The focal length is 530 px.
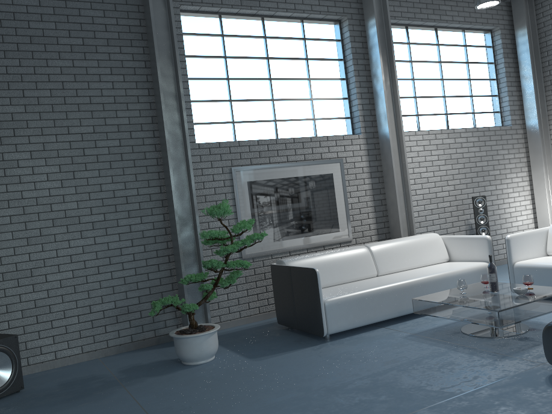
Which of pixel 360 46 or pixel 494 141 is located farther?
pixel 494 141

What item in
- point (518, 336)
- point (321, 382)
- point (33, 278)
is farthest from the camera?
point (33, 278)

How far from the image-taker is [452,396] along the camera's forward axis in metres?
3.18

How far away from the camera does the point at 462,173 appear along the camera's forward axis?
295 inches

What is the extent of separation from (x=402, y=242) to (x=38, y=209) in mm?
3785

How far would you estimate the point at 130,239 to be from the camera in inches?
208

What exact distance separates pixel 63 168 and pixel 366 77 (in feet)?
12.6

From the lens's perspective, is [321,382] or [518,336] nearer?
[321,382]

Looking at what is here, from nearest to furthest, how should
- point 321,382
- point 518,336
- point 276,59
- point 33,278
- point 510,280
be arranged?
point 321,382 → point 518,336 → point 33,278 → point 510,280 → point 276,59

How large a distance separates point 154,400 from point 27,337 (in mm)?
1791

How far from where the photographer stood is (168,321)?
542 cm

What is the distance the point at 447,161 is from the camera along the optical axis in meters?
7.38

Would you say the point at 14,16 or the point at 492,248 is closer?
the point at 14,16

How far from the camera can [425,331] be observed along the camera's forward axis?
4.67 metres

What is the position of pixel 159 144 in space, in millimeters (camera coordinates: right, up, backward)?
(-1198, 642, -5482)

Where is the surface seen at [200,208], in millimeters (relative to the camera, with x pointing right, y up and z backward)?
(-805, -16, -5650)

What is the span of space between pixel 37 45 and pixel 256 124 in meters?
2.44

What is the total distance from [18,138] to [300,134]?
3138mm

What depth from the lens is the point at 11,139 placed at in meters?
4.83

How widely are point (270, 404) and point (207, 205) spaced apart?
2.72 metres

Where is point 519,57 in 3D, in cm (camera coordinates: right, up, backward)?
(362, 222, -800)

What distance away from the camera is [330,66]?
6.79m

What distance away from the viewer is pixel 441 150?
7.34m
